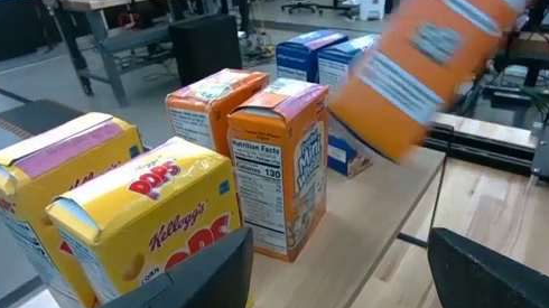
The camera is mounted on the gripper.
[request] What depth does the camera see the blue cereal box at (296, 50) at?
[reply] About 346mm from the camera.
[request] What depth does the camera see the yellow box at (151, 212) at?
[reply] About 155mm from the camera.
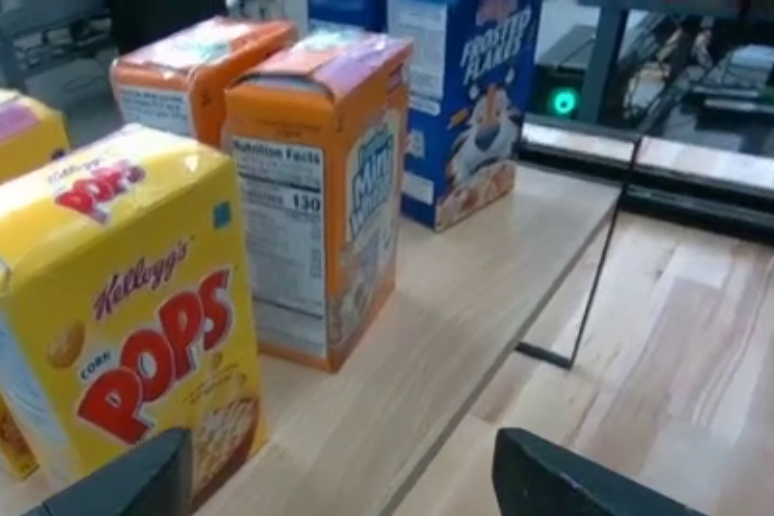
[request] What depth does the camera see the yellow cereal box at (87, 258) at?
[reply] About 145mm from the camera.
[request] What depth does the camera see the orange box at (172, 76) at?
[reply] About 226mm from the camera.
